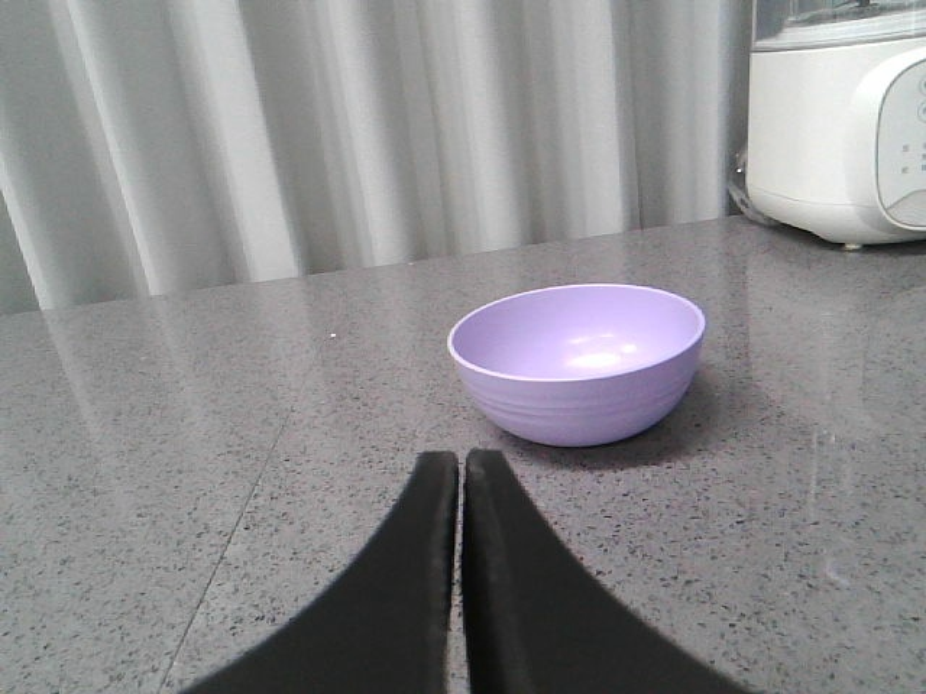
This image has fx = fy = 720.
[INFO] forward gripper travel left to the bowl: 11.8 inches.
[INFO] the bowl side relative to gripper (left/right): Right.
